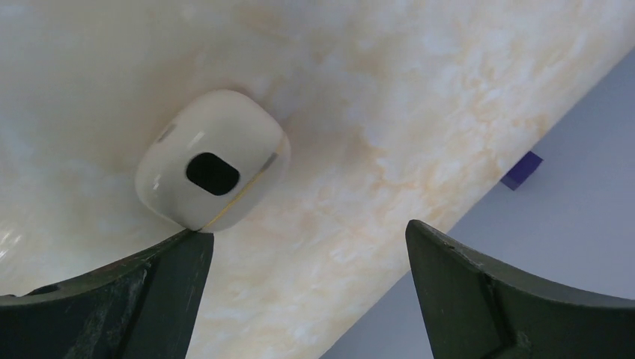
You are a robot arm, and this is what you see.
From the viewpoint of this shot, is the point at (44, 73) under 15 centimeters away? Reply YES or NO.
YES
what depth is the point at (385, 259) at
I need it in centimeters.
About 25.5 centimeters from the camera.
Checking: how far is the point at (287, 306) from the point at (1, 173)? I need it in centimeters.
About 17.1 centimeters, straight-line.
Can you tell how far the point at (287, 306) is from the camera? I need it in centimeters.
Roughly 22.3 centimeters from the viewpoint.
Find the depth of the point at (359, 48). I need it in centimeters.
That's 13.7 centimeters.
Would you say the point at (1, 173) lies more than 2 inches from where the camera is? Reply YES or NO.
YES
